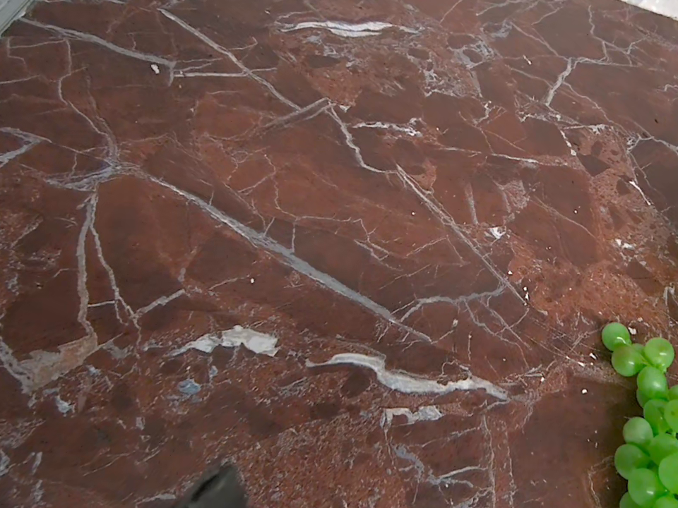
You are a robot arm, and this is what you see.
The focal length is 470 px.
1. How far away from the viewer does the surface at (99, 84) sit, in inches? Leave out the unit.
15.3
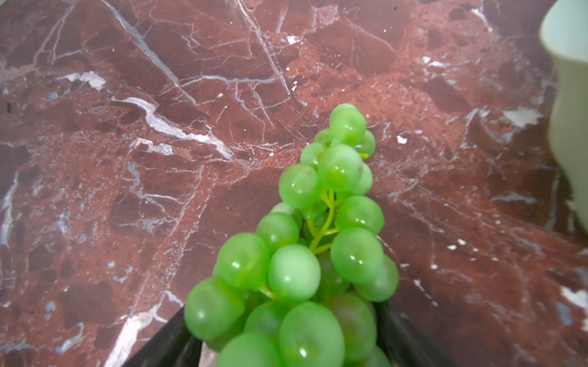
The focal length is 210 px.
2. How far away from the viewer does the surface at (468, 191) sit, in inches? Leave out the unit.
4.7
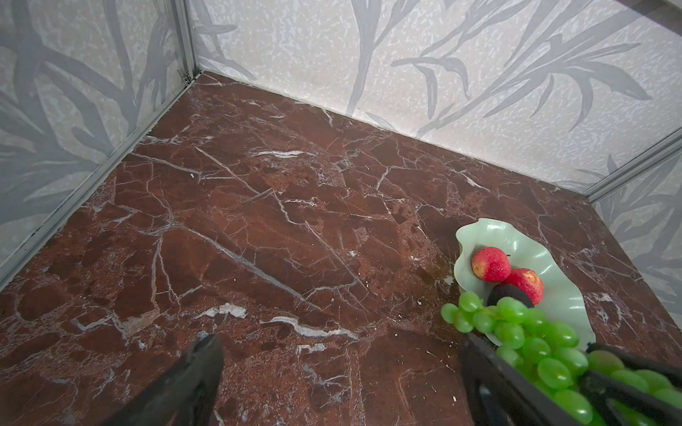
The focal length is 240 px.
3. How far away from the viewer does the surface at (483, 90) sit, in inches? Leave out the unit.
22.6
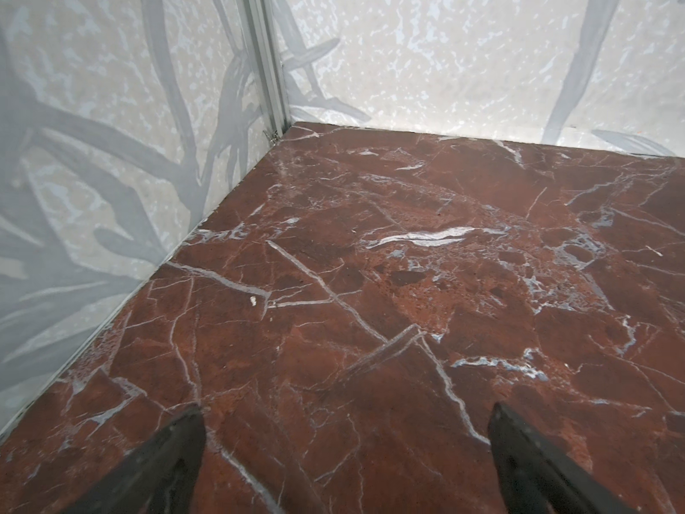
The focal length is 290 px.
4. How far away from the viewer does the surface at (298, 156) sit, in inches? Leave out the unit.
14.3
